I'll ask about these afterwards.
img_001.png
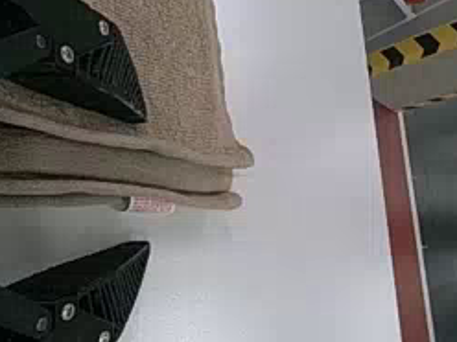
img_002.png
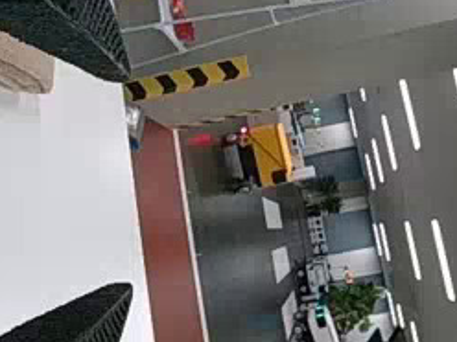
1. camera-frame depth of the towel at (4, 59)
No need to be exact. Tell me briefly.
The scene depth at the towel at (4, 59) is 16 inches.
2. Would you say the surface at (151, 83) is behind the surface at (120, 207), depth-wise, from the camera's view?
yes
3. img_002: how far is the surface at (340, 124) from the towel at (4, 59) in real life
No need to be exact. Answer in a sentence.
The vector from the towel at (4, 59) to the surface at (340, 124) has a length of 451 inches.
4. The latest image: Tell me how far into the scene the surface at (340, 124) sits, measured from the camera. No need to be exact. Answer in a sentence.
The surface at (340, 124) lies at roughly 444 inches from the camera.
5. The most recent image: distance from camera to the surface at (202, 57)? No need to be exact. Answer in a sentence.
The range from the camera to the surface at (202, 57) is 93 inches.
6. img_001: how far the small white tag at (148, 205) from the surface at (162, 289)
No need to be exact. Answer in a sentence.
Measured in 3D, the distance from the small white tag at (148, 205) to the surface at (162, 289) is 2 inches.
